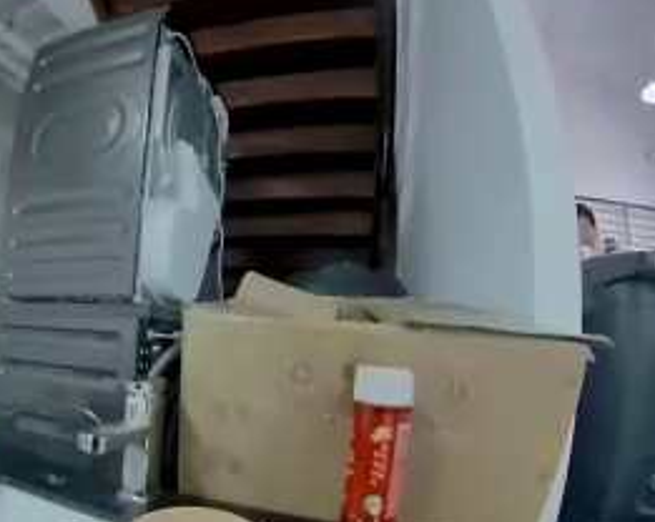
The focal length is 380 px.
The estimated depth of the spot at (289, 400) from the camera is 45 cm.
Looking through the camera, the spot at (302, 435) is about 44 cm away.
The z-distance from the camera to the spot at (395, 234) is 256 cm.
The camera sees the spot at (347, 8) at a depth of 166 cm.
